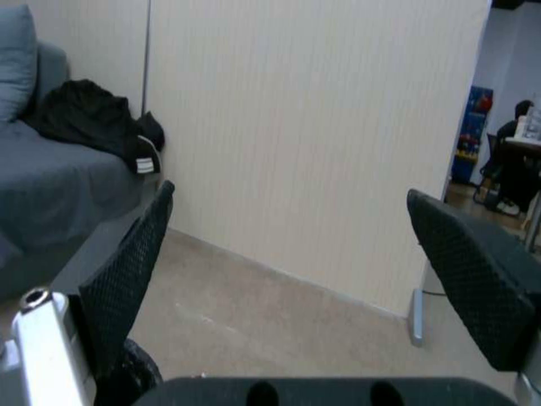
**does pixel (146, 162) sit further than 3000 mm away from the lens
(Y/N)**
N

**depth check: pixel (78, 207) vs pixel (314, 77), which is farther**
pixel (314, 77)

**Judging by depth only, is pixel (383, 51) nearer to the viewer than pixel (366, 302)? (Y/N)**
Y

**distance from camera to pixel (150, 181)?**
1234 mm

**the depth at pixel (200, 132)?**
1236 mm

